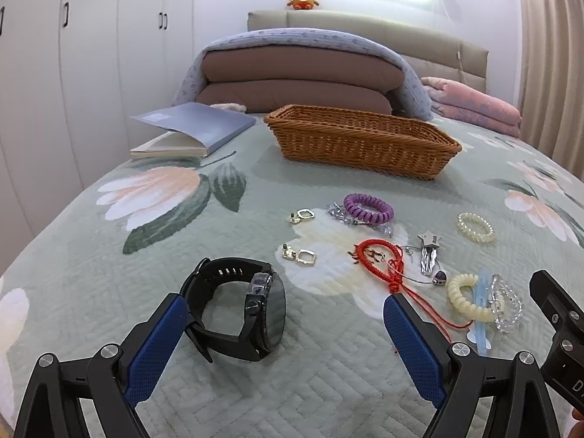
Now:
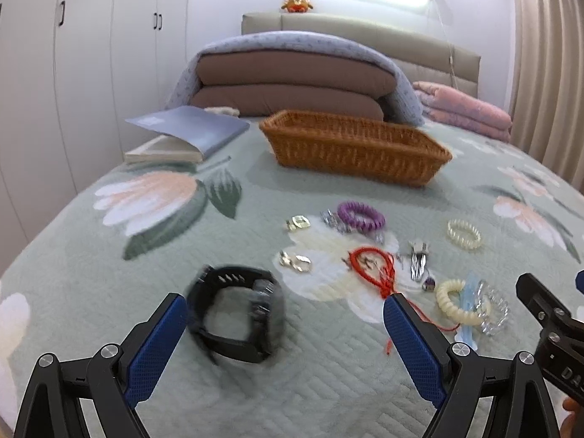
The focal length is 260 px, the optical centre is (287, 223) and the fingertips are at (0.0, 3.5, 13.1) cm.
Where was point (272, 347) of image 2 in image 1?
[270, 344]
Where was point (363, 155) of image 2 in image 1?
[370, 148]
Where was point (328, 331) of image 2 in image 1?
[332, 327]
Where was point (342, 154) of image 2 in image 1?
[349, 146]
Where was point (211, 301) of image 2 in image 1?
[211, 296]
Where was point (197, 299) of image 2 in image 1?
[193, 292]
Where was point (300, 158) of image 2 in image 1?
[306, 151]
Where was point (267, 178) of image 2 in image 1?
[272, 171]
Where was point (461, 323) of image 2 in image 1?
[474, 320]
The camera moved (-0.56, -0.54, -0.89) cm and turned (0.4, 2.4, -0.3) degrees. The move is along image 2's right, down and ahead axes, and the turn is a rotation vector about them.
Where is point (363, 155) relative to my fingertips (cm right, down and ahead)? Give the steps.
Match in image 1: (370, 148)
Lens distortion: small
Corrected for the turn = (370, 148) rotated by (-0.4, -2.4, 0.3) degrees = (358, 151)
Disparity in x = 358 - 363 = -5 px, too small to triangulate
Depth: about 33.7 cm
Right of the camera: about 10.3 cm
Down from the camera: about -9.3 cm
From the fingertips = (right, down, depth) - fingertips = (10.3, -9.3, 33.7) - (0.0, 3.5, 13.1) = (10.3, -12.8, 20.6) cm
Between the fingers? no
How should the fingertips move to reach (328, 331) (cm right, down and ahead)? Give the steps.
Match in image 1: (332, 327)
Lens distortion: small
Corrected for the turn = (332, 327) rotated by (-0.4, -2.4, 0.3) degrees = (320, 329)
Disparity in x = 320 - 328 = -8 px, too small to triangulate
Depth: about 15.8 cm
Right of the camera: about 2.6 cm
Down from the camera: about 7.0 cm
From the fingertips = (right, down, depth) - fingertips = (2.6, 7.0, 15.8) - (0.0, 3.5, 13.1) = (2.6, 3.5, 2.7) cm
Between the fingers? no
